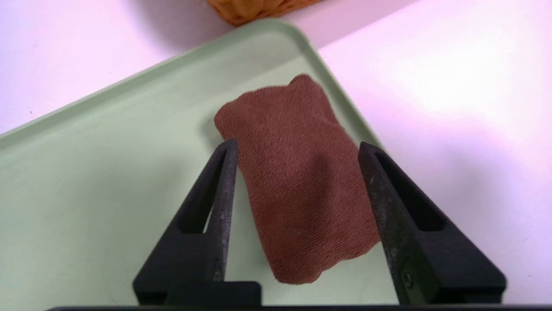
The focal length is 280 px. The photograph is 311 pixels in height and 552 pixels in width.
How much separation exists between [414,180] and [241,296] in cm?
20.0

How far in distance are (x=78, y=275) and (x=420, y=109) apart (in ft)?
0.970

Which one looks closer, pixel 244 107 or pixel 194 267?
pixel 194 267

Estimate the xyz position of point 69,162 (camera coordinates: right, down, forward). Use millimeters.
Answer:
(-160, 4, 213)

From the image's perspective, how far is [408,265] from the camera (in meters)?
0.086

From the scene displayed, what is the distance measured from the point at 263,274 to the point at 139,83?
182 mm

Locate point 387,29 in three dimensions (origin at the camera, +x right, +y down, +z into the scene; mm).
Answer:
(106, -122, 263)

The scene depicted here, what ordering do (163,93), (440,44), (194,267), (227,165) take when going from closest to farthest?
(194,267) < (227,165) < (163,93) < (440,44)

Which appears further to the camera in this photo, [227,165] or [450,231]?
[227,165]

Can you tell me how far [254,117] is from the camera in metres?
0.165

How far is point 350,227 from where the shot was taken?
0.499 ft

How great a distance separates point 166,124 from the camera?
22.5cm

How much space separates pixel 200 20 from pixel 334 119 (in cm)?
16.2

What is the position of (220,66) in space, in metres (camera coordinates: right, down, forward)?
(-0.048, -0.079, 0.241)

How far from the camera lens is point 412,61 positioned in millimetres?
254

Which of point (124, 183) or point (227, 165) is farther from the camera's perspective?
point (124, 183)

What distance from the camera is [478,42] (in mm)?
263

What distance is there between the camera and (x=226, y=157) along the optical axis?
0.390ft

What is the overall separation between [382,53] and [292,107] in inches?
5.61

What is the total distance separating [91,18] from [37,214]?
17.6 centimetres

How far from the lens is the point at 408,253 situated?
0.281 feet

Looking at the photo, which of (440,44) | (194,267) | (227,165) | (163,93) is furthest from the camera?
(440,44)

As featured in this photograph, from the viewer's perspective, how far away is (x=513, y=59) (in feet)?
0.850
